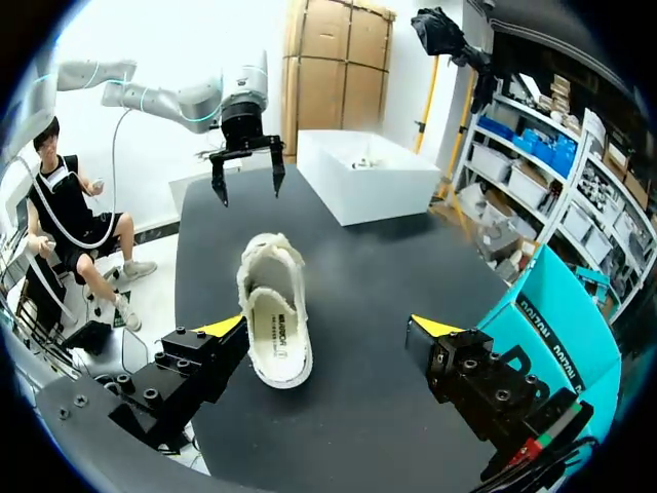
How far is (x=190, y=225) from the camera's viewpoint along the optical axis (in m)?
0.456

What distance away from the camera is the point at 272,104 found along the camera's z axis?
1243 millimetres

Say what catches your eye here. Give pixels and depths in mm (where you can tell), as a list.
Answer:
- shoe [272,319]: 275 mm
- teal shoebox [559,319]

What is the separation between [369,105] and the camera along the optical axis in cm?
140.8

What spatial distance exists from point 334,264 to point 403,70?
5.438 ft

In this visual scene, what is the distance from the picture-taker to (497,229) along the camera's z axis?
1390 mm

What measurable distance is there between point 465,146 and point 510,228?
0.983 meters

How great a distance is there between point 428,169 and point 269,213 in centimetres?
42.2

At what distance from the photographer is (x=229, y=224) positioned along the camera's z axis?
1.552ft

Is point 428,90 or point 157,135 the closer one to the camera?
point 157,135

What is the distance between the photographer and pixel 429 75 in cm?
105.3

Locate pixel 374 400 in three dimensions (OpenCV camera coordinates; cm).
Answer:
(6.0, 20.6, 22.6)

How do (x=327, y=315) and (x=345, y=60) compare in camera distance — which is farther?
(x=345, y=60)

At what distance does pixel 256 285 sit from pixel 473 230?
7.139ft

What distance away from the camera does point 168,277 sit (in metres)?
1.190

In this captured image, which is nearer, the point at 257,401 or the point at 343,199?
the point at 257,401

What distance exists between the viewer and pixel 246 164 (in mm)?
1409

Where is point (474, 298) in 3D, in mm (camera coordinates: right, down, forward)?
(306, 115, 369)
